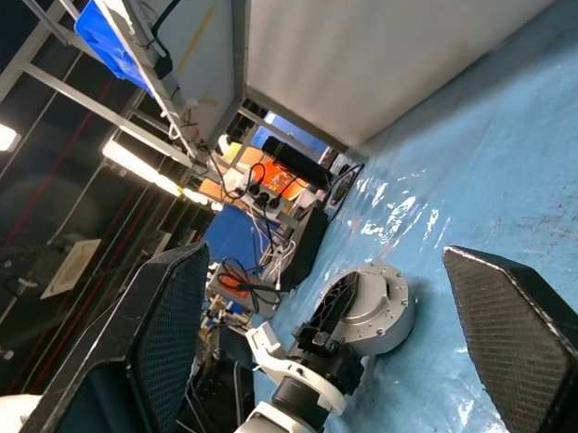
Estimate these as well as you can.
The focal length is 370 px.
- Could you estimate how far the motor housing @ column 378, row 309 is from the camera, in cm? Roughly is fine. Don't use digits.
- Thirty-three centimetres
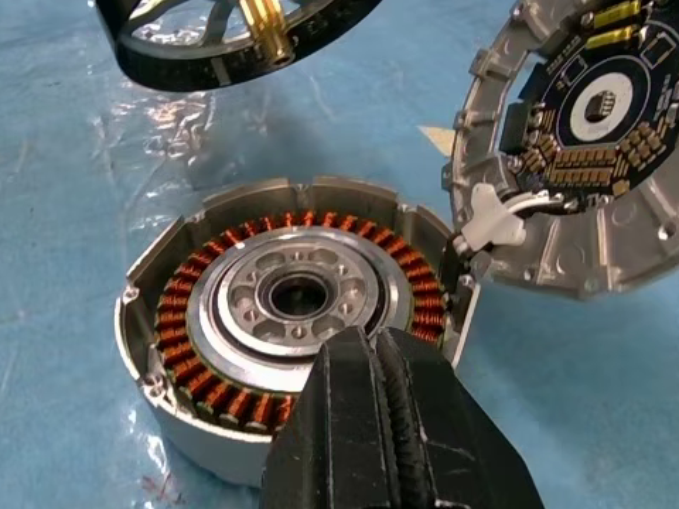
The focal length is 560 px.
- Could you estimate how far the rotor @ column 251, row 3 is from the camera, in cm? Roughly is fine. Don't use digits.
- Fifteen centimetres
